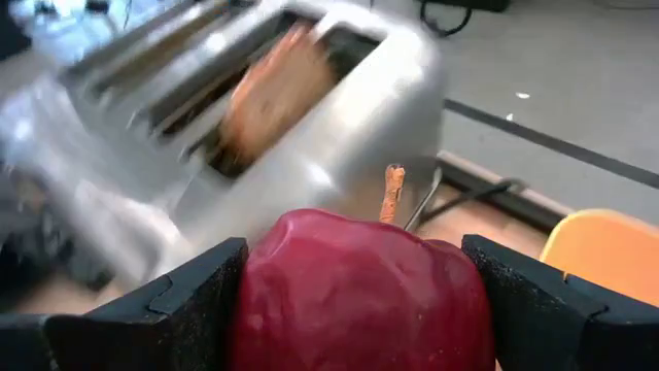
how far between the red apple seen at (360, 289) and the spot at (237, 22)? 22.6 centimeters
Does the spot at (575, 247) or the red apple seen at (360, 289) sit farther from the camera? the spot at (575, 247)
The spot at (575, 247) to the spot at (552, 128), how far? 146.9 centimeters
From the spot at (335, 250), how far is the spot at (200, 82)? 16.6 centimeters
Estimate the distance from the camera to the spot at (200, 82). 20.3 centimeters
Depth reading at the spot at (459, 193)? 34.4 centimeters
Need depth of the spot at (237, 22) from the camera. 23.7 centimeters
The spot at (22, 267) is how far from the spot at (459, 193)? 45.4 centimeters
